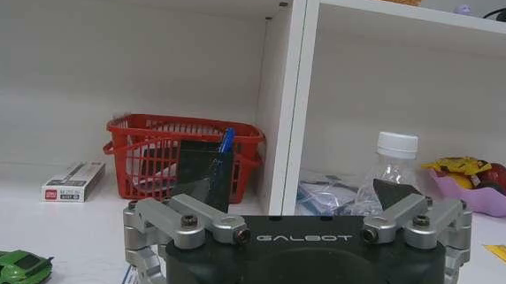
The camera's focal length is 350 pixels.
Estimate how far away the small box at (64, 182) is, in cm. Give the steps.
Actual size ~ 7.7 cm
Edges: (46, 182), (98, 182)
Size in the image = 98 - 46 = 52 px
Distance from the camera = focal length * actual size / size in the image = 350 * 7.7 / 52 = 51.8 cm
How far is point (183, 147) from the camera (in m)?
0.50
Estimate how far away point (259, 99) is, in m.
0.70
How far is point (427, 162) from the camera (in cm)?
80.6
